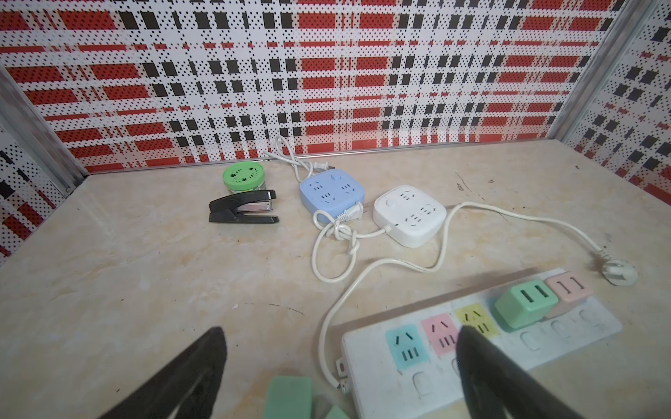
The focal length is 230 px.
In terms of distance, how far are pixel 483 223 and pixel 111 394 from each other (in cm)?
51.9

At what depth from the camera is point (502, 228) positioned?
1.303ft

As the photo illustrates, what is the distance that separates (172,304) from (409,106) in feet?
1.939

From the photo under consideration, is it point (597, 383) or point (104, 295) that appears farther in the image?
point (104, 295)

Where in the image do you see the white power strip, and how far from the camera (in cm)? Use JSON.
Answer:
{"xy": [567, 341], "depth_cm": 24.4}

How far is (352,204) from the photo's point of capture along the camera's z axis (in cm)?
39.6

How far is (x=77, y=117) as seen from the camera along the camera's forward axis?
1.469 ft

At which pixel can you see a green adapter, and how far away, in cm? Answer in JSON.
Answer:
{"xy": [526, 301], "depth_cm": 22.5}

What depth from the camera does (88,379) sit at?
0.237m

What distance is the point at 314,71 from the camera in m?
0.491

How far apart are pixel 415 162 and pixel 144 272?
52.3cm

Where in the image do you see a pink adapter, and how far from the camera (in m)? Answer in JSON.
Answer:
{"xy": [568, 288], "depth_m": 0.234}

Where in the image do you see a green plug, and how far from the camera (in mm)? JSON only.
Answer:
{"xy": [289, 397], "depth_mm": 209}

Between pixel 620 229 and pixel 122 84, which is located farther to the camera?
pixel 122 84

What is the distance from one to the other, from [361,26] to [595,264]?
21.23 inches

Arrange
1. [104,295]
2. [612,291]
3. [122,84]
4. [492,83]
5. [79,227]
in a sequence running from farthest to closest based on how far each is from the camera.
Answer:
1. [492,83]
2. [122,84]
3. [79,227]
4. [612,291]
5. [104,295]

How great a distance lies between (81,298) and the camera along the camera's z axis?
29.5 centimetres

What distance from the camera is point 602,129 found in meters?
0.591

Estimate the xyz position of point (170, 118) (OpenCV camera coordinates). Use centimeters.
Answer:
(-35.4, -17.2, 48.9)

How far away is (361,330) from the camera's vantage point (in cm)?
24.6

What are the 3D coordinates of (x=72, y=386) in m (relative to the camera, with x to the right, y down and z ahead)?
(-0.264, 0.165, 0.232)
